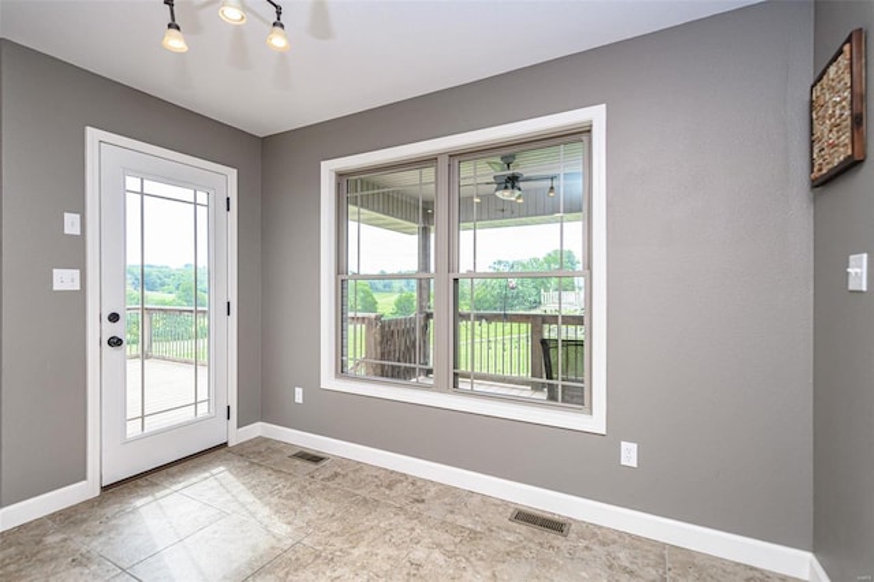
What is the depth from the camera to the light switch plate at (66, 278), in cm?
240.6
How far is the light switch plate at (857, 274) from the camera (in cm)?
142.8
